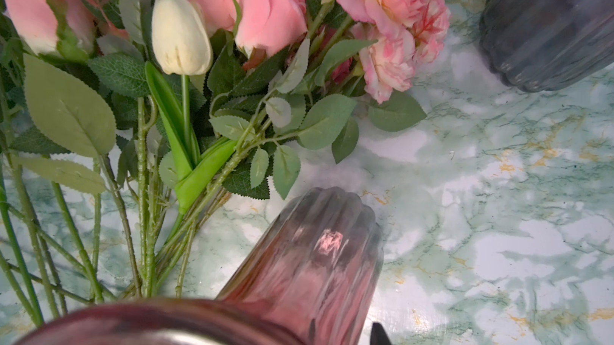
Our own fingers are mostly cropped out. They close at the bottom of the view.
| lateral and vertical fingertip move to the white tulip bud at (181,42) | 10.0 centimetres to the left and 9.6 centimetres up. |
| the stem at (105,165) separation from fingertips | 23.8 centimetres. |
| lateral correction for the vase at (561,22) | Right. |
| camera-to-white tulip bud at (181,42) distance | 16.2 centimetres. |
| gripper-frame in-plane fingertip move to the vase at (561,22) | 14.4 centimetres to the right and 10.7 centimetres up. |
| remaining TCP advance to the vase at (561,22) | 13.0 centimetres. |
